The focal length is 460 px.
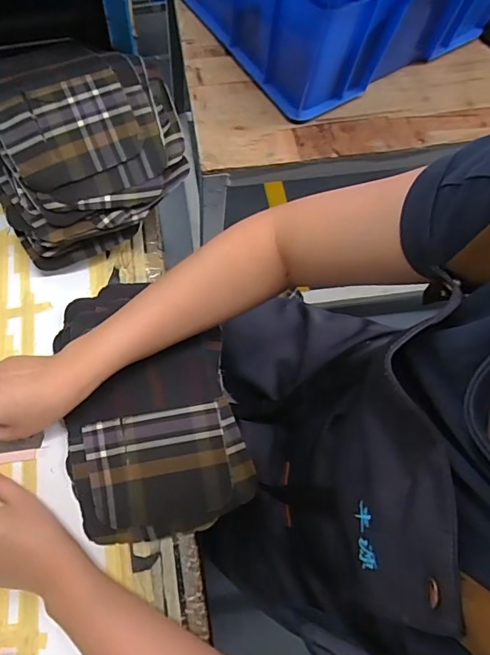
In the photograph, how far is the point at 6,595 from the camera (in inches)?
15.69

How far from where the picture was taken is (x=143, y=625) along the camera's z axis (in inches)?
14.78

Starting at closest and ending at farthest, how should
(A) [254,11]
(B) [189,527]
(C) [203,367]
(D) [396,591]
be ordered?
(D) [396,591], (B) [189,527], (C) [203,367], (A) [254,11]

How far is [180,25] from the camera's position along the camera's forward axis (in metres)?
0.687

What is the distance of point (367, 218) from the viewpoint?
35.7 centimetres

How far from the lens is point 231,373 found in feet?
2.040

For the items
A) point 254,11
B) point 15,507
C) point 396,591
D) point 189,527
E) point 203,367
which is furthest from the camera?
point 254,11

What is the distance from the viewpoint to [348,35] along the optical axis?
0.552m

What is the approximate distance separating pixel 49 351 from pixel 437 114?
0.609 m

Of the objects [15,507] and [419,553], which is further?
[15,507]

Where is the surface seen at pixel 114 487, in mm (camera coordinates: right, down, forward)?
(-129, 148, 431)

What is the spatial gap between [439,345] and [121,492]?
302mm

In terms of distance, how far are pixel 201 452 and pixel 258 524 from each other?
179mm

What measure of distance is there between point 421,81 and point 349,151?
0.547 ft

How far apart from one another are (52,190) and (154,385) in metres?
0.222

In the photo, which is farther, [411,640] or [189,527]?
[189,527]

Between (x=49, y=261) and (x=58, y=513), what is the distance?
0.848 ft

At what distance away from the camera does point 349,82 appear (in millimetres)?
638

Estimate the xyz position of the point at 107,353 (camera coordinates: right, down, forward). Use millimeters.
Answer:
(-128, 22, 402)

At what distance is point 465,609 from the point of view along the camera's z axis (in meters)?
0.257

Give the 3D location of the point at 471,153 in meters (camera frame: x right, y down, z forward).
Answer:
(0.132, -0.108, 0.300)

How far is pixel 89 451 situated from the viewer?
1.430 feet

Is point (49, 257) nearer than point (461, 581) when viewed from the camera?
No
